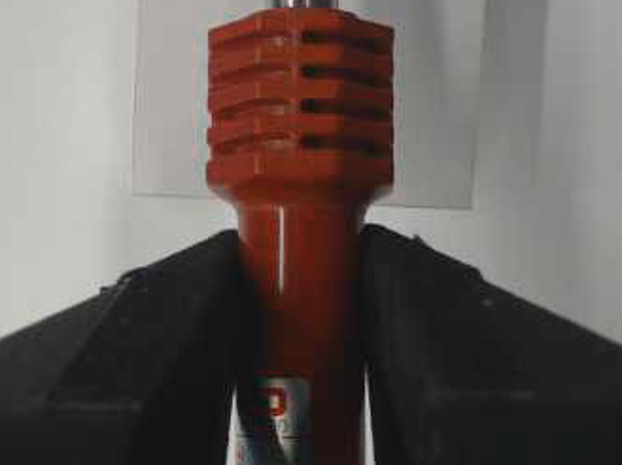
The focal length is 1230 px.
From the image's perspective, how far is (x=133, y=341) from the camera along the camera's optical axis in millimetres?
103

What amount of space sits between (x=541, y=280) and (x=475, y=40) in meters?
0.051

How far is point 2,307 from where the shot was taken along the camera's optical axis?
0.738 feet

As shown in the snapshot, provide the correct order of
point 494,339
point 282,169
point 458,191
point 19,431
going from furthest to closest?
1. point 458,191
2. point 282,169
3. point 494,339
4. point 19,431

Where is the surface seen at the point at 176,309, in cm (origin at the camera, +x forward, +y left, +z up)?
(11.4, 1.2, -0.7)

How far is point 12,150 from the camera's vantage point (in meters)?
0.222

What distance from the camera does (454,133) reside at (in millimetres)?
199

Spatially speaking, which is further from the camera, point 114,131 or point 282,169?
point 114,131

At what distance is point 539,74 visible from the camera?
222 millimetres

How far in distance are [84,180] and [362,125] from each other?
8.5 centimetres

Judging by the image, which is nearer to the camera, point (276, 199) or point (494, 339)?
point (494, 339)

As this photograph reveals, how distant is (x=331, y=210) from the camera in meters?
0.151

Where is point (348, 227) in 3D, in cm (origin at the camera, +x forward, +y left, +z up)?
(15.3, -0.5, 0.1)

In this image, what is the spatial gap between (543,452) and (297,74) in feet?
0.261

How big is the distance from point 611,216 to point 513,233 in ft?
0.060

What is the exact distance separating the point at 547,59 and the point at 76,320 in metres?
0.136

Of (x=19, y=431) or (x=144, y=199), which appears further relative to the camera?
(x=144, y=199)

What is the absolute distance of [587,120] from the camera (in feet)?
0.733

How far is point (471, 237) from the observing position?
22.5 cm

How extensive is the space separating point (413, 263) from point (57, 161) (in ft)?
0.358

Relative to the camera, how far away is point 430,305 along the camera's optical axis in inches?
4.44

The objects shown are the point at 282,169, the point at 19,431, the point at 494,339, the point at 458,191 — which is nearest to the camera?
the point at 19,431

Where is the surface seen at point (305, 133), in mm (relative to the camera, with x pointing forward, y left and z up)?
(148, 1, 12)
